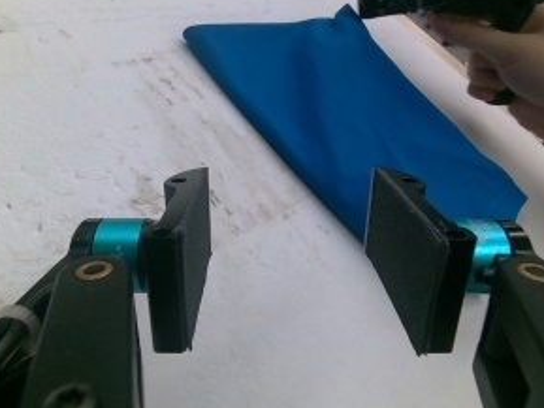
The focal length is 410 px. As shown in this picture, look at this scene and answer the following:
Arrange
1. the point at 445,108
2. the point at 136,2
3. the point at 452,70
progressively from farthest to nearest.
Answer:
the point at 452,70 → the point at 445,108 → the point at 136,2

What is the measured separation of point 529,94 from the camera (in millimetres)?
310

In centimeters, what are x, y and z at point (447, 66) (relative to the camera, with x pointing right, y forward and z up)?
(19.6, 46.4, 15.5)

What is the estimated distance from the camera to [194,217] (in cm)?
9.2

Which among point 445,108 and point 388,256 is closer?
point 388,256

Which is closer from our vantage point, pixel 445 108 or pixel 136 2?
pixel 136 2

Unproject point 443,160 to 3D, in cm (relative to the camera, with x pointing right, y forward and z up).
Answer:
(12.5, 30.3, 3.2)

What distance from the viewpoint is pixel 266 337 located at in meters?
0.163

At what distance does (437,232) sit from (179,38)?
0.774 ft

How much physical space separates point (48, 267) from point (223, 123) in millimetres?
124

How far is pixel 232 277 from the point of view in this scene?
17.2cm

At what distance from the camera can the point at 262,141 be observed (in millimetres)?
236

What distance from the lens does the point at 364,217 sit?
224 mm

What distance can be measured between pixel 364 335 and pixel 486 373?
112 millimetres

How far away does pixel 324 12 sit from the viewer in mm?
408

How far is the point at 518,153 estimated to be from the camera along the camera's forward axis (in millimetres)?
397

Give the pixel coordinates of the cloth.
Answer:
[345,113]

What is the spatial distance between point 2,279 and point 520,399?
14.6 cm
